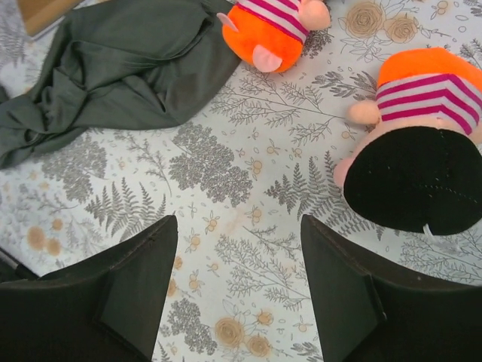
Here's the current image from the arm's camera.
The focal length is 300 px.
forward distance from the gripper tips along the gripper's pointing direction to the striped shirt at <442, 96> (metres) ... 0.130
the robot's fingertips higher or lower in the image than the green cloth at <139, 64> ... lower
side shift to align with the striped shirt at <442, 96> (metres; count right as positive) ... 0.167
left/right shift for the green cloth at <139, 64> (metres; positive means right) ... -0.131
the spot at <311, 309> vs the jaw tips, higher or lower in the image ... lower
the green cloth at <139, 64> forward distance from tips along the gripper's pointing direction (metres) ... 0.282
